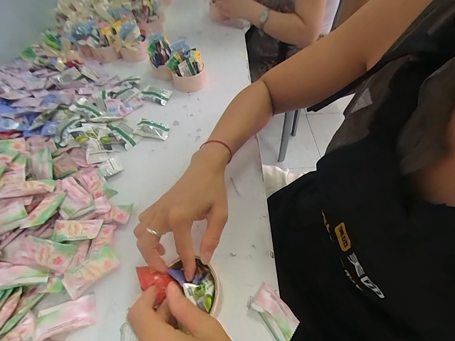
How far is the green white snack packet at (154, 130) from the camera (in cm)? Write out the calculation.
Endpoints: (136, 125), (168, 134)
Physical span ≈ 7.0 cm
Apparent span = √((168 - 136)² + (134 - 125)²) = 33 px
Focal length ≈ 220 px
Depth = focal length × physical span / apparent span = 220 × 7.0 / 33 = 46.7 cm
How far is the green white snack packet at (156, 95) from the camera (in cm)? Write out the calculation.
Endpoints: (141, 91), (168, 99)
Physical span ≈ 7.0 cm
Apparent span = √((168 - 141)² + (99 - 91)²) = 28 px
Depth = focal length × physical span / apparent span = 220 × 7.0 / 28 = 55.0 cm
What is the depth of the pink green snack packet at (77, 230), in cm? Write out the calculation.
Endpoints: (53, 231), (99, 230)
Physical span ≈ 6.9 cm
Apparent span = √((99 - 53)² + (231 - 230)²) = 46 px
Depth = focal length × physical span / apparent span = 220 × 6.9 / 46 = 33.0 cm
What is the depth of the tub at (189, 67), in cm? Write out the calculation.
Endpoints: (177, 42), (194, 91)
Physical span ≈ 12.5 cm
Apparent span = √((194 - 177)² + (91 - 42)²) = 52 px
Depth = focal length × physical span / apparent span = 220 × 12.5 / 52 = 52.9 cm
